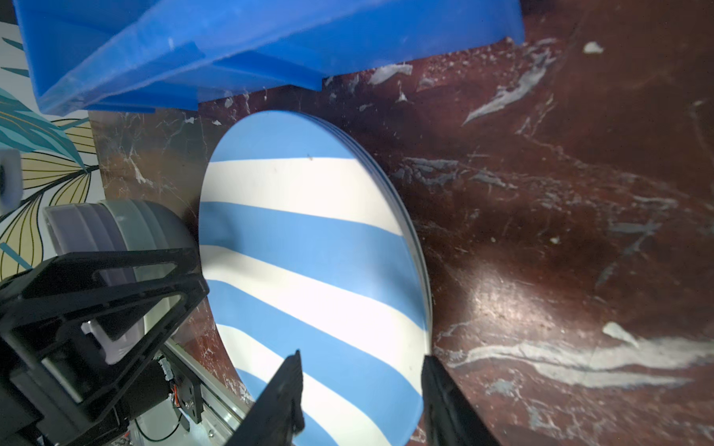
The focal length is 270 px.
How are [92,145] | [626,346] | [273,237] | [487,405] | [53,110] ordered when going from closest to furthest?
[626,346] < [487,405] < [273,237] < [53,110] < [92,145]

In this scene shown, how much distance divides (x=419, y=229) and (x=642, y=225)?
86 mm

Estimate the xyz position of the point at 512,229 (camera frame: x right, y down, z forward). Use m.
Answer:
(0.070, 0.002, 0.120)

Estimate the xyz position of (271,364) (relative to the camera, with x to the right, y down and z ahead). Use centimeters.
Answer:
(-6.2, 9.6, 19.9)

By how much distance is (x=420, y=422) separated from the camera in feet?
0.56

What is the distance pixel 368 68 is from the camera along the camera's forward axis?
14.3 centimetres

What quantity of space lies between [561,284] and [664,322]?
0.03 m

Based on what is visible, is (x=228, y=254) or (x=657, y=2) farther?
(x=228, y=254)

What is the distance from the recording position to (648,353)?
0.10 m

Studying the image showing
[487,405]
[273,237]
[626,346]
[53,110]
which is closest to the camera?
[626,346]

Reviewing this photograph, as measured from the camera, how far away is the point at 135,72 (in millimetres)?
98

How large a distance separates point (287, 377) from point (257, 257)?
0.12m

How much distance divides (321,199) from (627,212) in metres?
0.12

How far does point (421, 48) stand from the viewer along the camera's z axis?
109 mm

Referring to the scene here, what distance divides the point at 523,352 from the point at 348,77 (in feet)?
0.54

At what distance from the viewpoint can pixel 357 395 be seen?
14.8 cm

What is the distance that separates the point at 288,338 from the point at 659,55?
215mm

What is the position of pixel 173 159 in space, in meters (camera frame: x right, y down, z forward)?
(-0.218, -0.071, 0.319)

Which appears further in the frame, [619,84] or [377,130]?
[377,130]

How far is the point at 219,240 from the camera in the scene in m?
0.21

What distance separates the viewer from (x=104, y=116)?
0.46 m

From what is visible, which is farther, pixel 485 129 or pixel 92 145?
pixel 92 145

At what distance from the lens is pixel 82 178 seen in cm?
56.4
